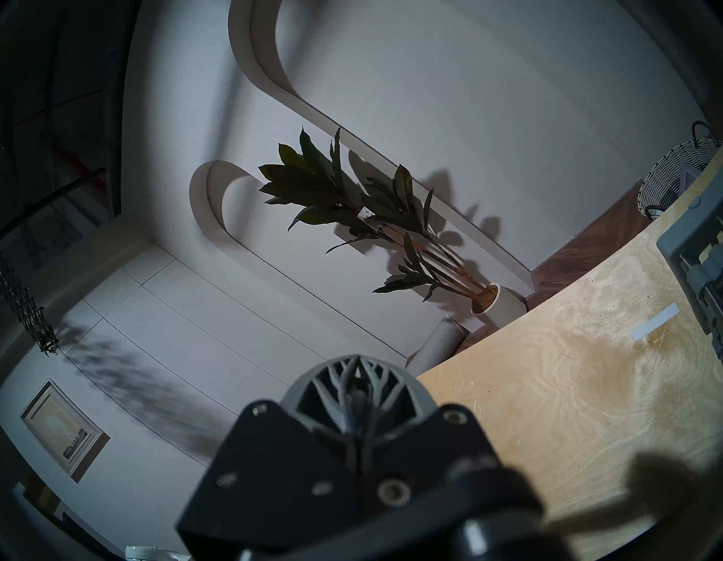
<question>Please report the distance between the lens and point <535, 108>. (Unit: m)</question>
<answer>Roughly 1.111 metres.</answer>
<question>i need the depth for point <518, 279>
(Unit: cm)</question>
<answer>Roughly 145.7 centimetres.</answer>
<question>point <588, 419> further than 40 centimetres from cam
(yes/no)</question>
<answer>No.</answer>
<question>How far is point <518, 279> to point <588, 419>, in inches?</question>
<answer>Roughly 57.6 inches.</answer>
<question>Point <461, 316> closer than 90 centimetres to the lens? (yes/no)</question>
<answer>No.</answer>
